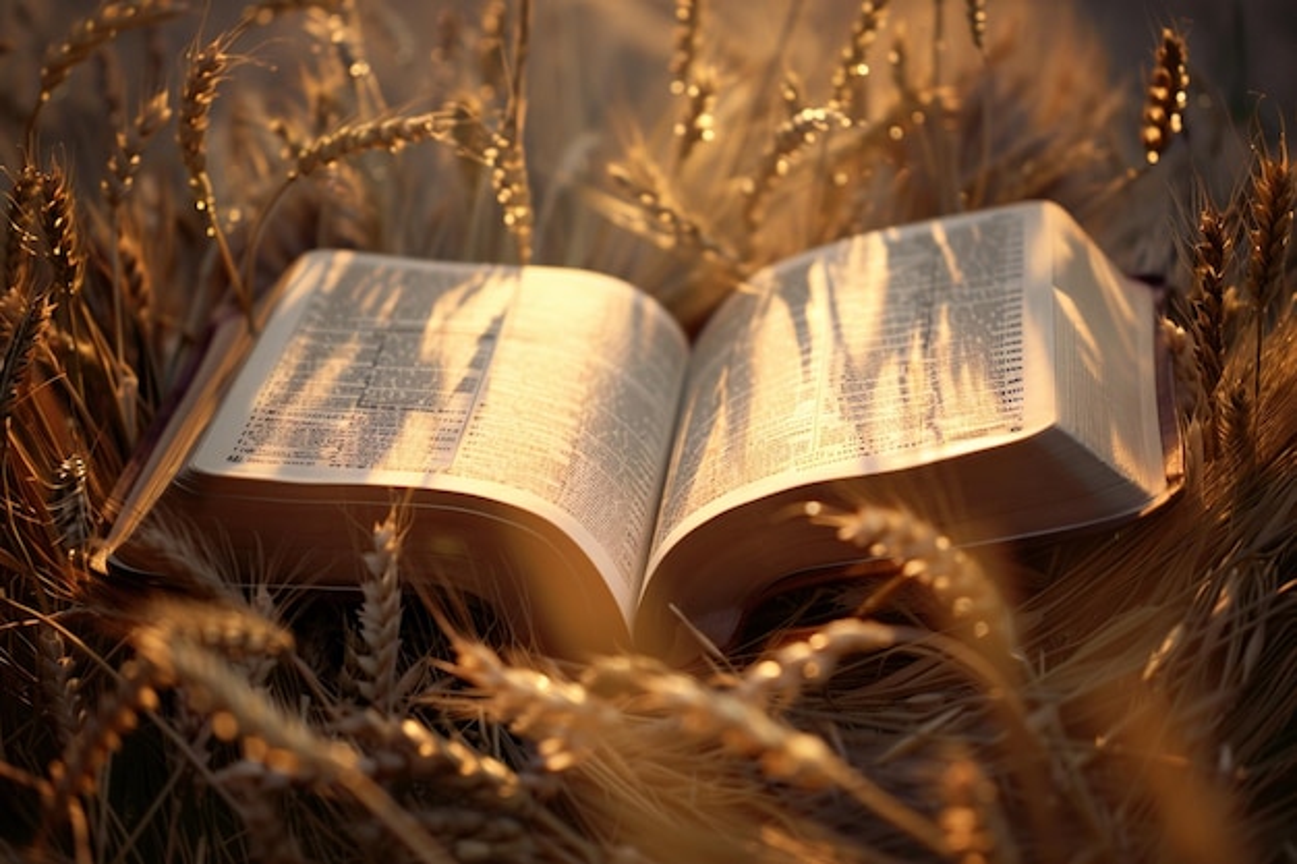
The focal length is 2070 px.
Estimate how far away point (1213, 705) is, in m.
0.493
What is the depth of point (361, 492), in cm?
54.7
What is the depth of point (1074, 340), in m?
0.562
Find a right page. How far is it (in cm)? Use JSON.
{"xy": [906, 400], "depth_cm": 55.5}
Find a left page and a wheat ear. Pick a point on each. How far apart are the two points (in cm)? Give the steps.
Left page: at (467, 394), depth: about 58.3 cm
Wheat ear: at (757, 734), depth: about 41.3 cm
Offset in the image plane: about 10.1 cm
Depth offset = 58.3 - 41.3 = 17.0 cm
Straight-line distance = sqrt(offset in the image plane^2 + depth offset^2) = sqrt(10.1^2 + 17.0^2) = 19.8 cm
